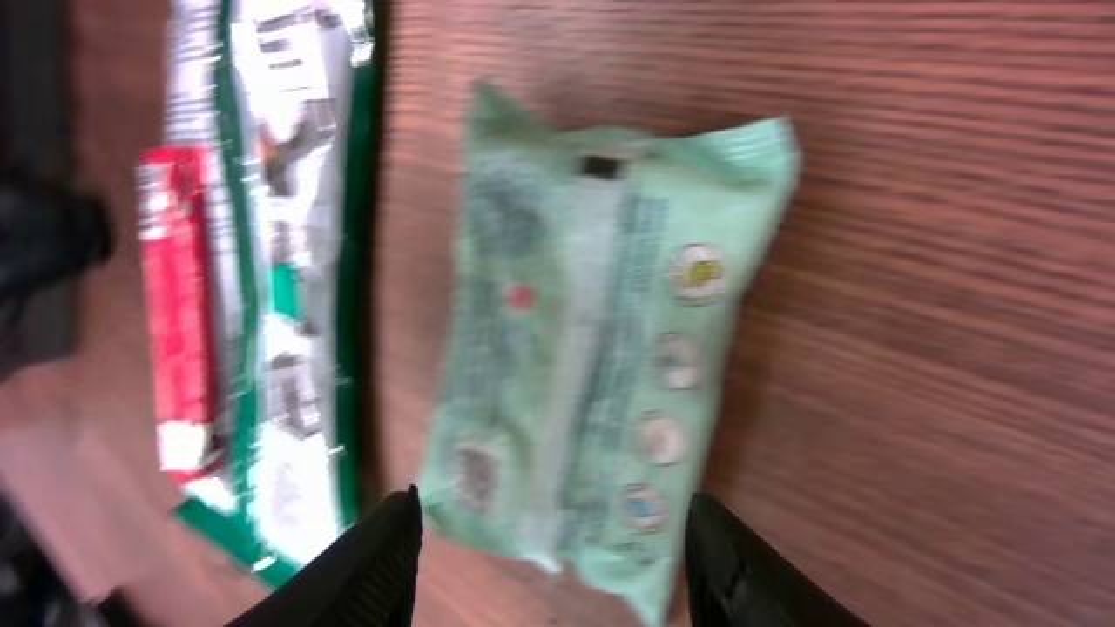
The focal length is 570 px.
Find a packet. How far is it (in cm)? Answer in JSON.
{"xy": [621, 218], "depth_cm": 12.1}
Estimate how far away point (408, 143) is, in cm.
18.8
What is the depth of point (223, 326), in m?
0.251
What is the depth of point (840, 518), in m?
0.126
